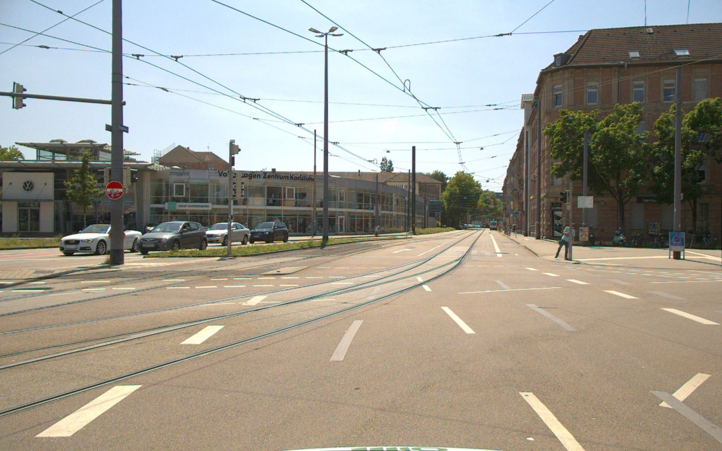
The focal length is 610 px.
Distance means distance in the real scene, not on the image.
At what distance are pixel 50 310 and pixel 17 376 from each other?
5.02 meters

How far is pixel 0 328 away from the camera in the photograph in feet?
28.4

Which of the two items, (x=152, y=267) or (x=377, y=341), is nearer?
(x=377, y=341)

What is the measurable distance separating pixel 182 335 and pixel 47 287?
743 centimetres

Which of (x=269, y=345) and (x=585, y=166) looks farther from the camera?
(x=585, y=166)

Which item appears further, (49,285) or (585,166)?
(585,166)

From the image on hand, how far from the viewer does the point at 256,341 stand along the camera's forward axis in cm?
789

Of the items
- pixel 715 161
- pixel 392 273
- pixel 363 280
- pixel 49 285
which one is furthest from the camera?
pixel 715 161

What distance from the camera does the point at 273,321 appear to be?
9.45 metres

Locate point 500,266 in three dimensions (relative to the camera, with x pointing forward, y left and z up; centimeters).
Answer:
(2327, -512, -163)

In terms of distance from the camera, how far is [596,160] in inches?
1854

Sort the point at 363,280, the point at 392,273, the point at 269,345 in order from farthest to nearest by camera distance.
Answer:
the point at 392,273 → the point at 363,280 → the point at 269,345

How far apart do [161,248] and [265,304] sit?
17357mm

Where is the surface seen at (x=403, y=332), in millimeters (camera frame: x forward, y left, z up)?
(8307, -505, -1446)

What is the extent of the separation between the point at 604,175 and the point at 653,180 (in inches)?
164

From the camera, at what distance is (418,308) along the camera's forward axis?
35.7ft

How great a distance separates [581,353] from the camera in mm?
7132

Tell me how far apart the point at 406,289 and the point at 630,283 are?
5983mm

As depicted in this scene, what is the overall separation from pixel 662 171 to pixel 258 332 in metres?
48.1

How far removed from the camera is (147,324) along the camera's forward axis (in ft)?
30.0

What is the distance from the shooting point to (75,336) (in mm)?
7958

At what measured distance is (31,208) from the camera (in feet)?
214

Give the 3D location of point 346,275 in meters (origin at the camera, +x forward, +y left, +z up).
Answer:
(18.42, 0.62, -1.55)
